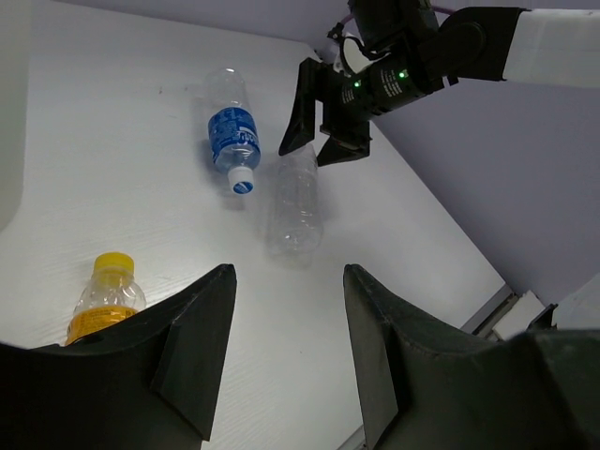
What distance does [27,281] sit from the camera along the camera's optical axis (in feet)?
1.001

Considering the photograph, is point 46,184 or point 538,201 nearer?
point 46,184

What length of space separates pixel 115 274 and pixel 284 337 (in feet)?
0.590

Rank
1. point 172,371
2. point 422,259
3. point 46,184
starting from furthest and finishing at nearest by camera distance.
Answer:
point 422,259 > point 46,184 > point 172,371

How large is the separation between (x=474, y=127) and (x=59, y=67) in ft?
2.272

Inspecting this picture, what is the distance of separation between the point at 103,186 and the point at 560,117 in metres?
0.702

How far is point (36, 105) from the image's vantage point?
0.410 m

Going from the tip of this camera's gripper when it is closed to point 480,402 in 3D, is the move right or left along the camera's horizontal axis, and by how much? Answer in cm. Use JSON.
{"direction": "right", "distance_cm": 2.7}

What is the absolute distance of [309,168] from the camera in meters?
0.542

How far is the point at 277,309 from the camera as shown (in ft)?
1.341

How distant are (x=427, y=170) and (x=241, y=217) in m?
0.497

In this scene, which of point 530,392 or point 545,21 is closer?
point 530,392

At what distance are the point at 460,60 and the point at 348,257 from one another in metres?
0.280

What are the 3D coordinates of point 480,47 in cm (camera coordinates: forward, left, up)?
(31.1, -15.3, 15.7)

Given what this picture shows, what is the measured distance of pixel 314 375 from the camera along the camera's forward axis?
383mm

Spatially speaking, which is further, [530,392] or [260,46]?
[260,46]

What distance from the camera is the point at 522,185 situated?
67.5 centimetres

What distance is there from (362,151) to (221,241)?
215mm

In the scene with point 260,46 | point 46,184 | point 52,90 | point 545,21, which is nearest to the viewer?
point 545,21

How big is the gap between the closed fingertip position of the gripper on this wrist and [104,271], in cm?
22.7

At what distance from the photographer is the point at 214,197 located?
460mm

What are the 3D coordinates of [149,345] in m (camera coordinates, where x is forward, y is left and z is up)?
(0.069, 0.029, -0.022)

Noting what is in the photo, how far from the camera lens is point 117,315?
0.273 meters

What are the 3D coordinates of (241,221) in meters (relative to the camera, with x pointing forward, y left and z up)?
(0.458, 0.076, 0.011)

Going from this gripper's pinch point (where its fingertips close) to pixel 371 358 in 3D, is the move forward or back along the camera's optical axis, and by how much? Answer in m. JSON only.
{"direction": "back", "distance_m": 0.057}

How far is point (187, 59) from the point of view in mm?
606

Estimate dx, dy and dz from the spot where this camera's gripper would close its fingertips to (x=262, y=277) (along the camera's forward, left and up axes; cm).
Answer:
(27.5, 4.1, -3.8)
